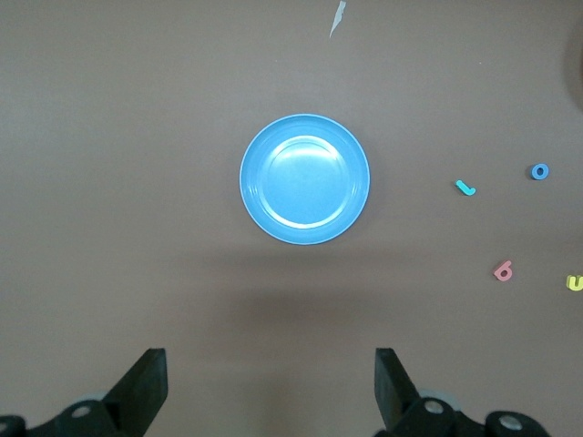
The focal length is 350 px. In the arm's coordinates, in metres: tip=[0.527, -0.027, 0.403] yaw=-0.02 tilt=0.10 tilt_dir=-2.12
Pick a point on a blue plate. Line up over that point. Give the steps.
Blue plate: pixel (304, 181)
Going straight down, the gripper lands at: (300, 218)
Error right in the image ≈ 0.007 m
Error up in the image ≈ 0.057 m
Image right, in the arm's axes = (cos(yaw), sin(yaw)) = (cos(-0.02), sin(-0.02)) = (1.000, -0.020)
Image up, in the arm's axes = (-sin(yaw), cos(yaw)) = (0.020, 1.000)
Move = error right × image right + error up × image up = 0.007 × (1.000, -0.020) + 0.057 × (0.020, 1.000) = (0.008, 0.057) m
Goal = tip + move = (0.527, -0.027) + (0.008, 0.057) = (0.535, 0.030) m
Length of the move = √(0.008² + 0.057²) = 0.058 m
Lined up before the move (within 0.02 m)? 0.058 ≥ 0.02, so no
